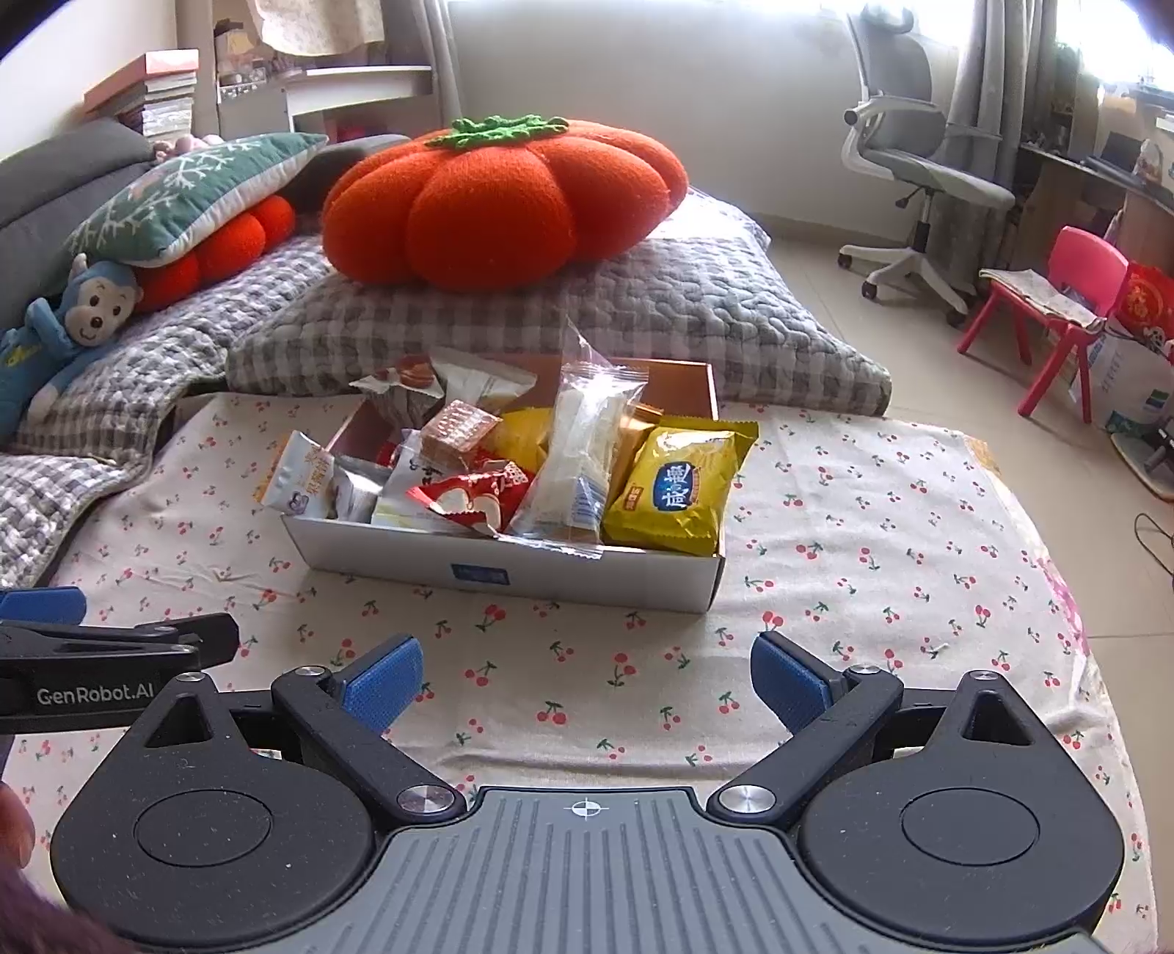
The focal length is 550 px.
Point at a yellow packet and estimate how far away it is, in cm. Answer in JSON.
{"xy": [670, 505], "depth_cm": 26.5}
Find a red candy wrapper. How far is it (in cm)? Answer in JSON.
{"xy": [483, 501], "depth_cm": 27.0}
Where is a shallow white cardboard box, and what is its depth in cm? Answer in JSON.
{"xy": [625, 577], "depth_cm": 27.4}
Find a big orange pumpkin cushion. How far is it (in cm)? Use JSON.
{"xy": [470, 207], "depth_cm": 37.0}
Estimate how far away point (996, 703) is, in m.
0.069
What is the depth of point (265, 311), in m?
0.543
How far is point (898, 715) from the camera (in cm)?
7.7
